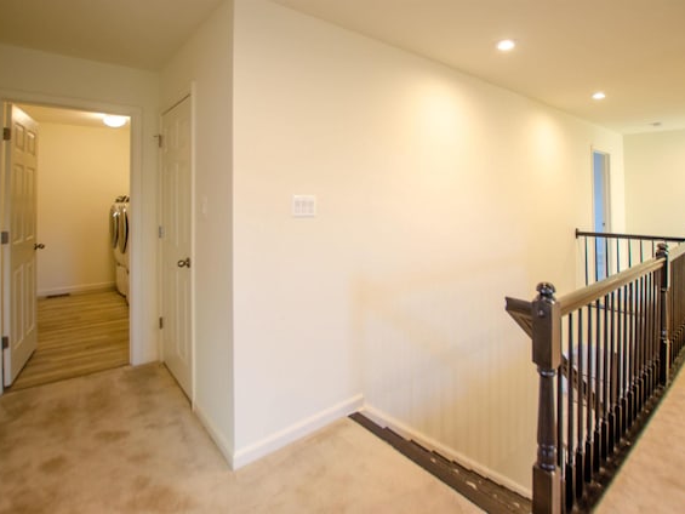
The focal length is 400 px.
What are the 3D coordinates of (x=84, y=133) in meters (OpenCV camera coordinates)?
(-3.83, -1.83, 5.79)

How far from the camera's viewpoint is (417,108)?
2916mm

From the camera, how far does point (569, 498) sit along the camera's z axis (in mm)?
1534

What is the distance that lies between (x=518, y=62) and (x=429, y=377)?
2558 mm

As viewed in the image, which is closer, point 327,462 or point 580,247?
point 327,462

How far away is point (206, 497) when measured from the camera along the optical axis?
1.76m

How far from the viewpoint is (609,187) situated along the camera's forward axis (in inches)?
245

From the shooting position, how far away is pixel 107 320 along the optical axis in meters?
4.52

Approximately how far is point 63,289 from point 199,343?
4708mm

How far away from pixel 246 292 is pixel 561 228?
13.5 feet

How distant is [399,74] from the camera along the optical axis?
2.77 m

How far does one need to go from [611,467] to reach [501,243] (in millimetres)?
2268

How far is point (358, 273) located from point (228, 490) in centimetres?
137

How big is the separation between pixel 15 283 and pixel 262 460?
7.77ft

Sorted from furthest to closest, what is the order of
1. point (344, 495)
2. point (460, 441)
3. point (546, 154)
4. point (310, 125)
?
1. point (546, 154)
2. point (460, 441)
3. point (310, 125)
4. point (344, 495)

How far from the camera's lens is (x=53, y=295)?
224 inches

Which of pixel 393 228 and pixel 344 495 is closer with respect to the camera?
pixel 344 495

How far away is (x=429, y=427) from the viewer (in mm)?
3150

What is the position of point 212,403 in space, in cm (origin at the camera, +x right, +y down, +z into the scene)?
(-74, 83, 225)

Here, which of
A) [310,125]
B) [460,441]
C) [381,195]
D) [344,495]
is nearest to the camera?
[344,495]

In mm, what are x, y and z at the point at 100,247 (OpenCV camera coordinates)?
(-3785, -143, 6100)

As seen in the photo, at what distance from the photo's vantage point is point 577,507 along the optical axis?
5.21ft

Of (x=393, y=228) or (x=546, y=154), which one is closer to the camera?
(x=393, y=228)
